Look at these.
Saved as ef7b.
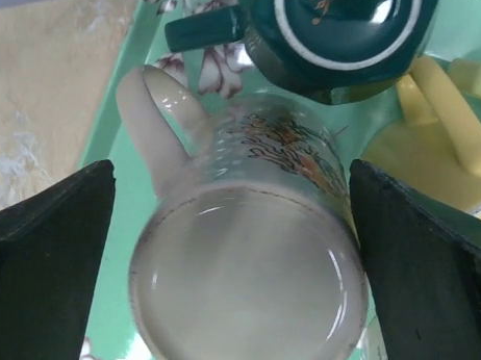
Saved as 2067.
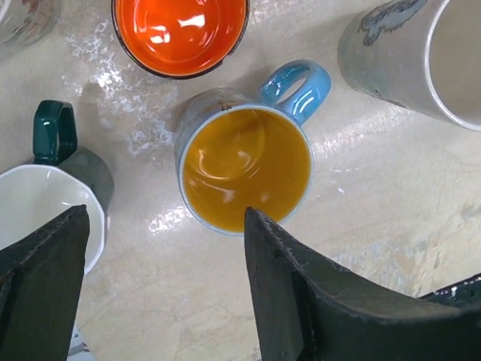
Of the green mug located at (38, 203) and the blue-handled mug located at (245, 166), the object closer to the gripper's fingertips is the green mug.
